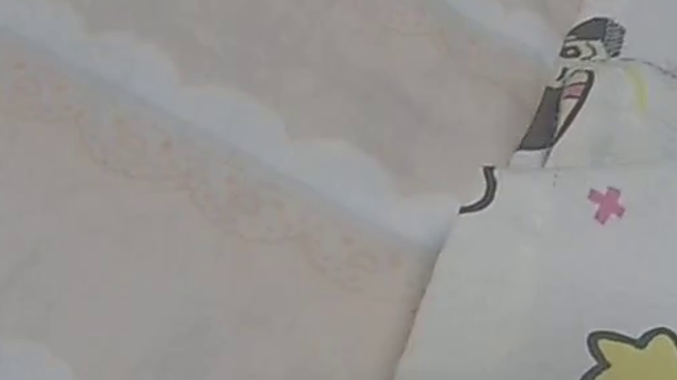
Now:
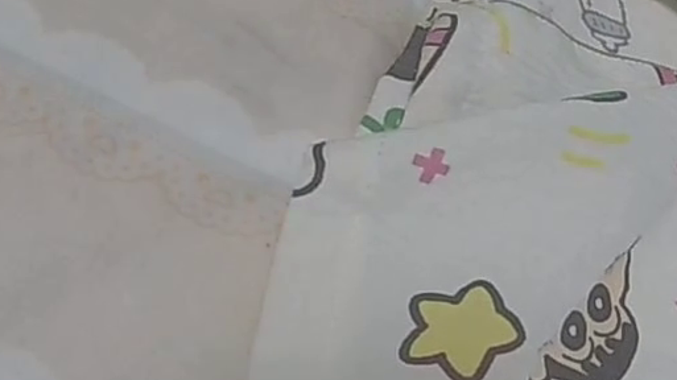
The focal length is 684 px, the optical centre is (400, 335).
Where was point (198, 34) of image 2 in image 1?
[337, 92]
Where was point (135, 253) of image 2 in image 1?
[282, 317]
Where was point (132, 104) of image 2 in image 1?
[275, 163]
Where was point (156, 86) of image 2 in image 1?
[298, 144]
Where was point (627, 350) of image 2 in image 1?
out of view
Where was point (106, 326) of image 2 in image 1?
out of view
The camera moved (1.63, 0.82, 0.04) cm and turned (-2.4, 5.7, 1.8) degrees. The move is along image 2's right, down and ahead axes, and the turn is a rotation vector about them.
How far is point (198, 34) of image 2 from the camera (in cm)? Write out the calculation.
Match in image 1: (337, 92)
Lens distortion: too large to triangulate
Estimated depth: about 15.6 cm
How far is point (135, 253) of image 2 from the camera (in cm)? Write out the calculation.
Match in image 1: (282, 317)
Lens distortion: too large to triangulate
Estimated depth: about 13.4 cm
